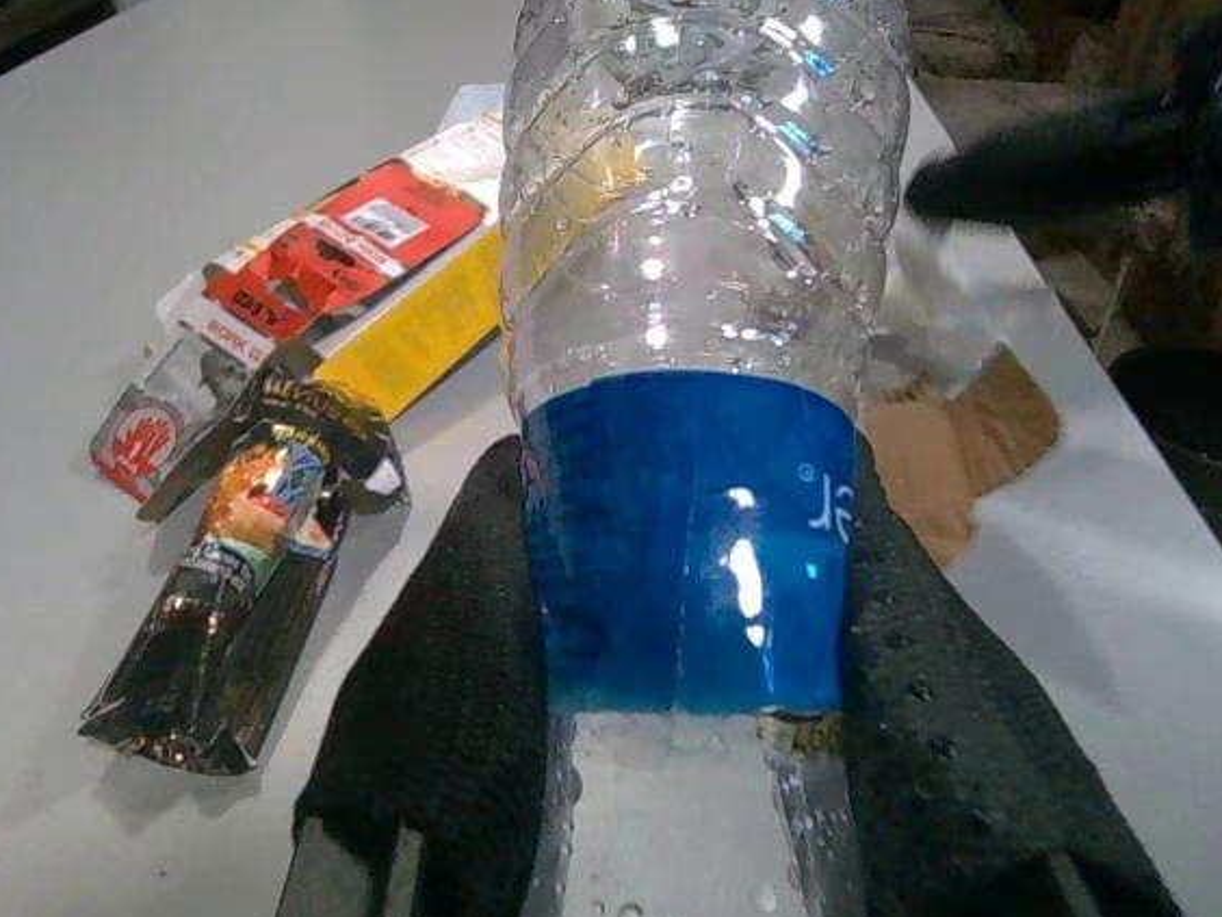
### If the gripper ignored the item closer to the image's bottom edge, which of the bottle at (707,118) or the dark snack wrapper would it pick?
the bottle

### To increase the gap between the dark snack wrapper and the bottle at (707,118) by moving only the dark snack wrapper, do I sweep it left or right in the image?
left

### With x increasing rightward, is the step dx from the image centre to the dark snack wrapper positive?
no

